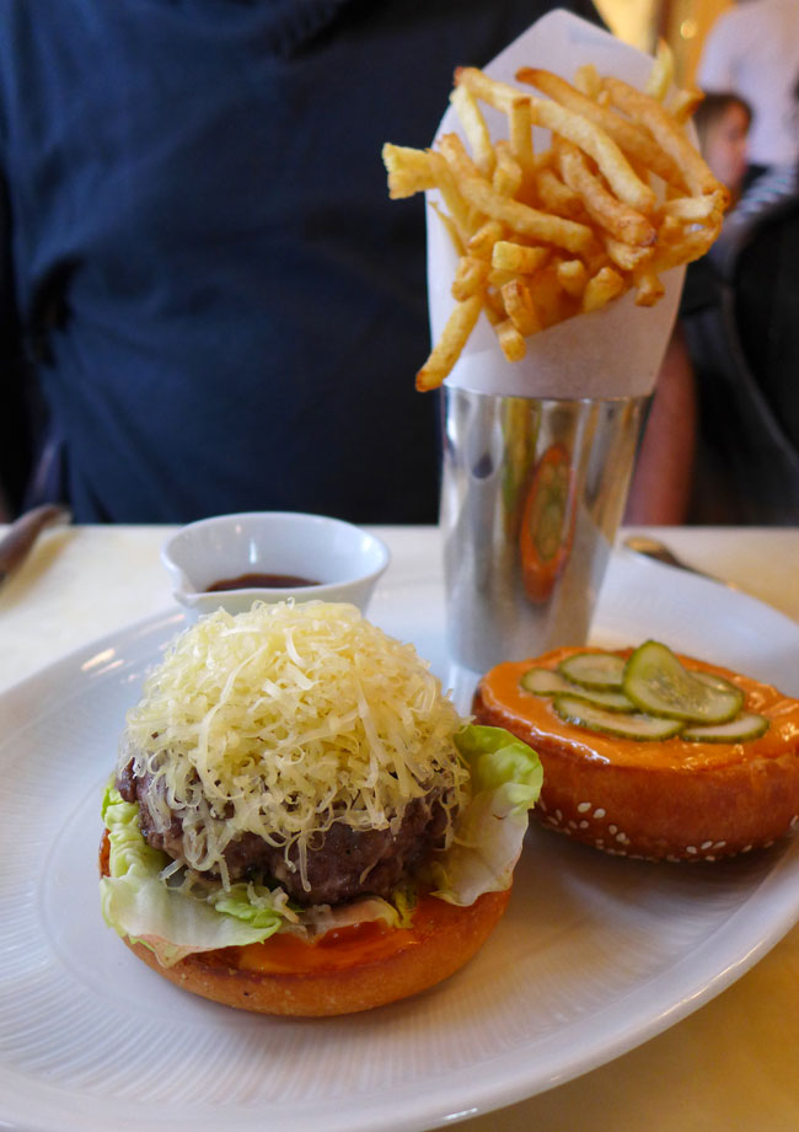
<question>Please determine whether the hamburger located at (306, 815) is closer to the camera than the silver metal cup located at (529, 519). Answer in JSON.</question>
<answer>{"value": true}</answer>
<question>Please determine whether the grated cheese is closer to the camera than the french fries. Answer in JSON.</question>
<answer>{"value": true}</answer>
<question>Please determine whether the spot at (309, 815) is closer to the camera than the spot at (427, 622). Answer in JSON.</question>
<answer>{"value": true}</answer>
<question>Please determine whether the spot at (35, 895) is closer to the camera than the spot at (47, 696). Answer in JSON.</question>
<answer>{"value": true}</answer>
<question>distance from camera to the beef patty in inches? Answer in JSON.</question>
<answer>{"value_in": 11.6}</answer>
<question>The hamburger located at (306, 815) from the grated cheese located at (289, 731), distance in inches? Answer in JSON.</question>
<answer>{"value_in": 0.9}</answer>
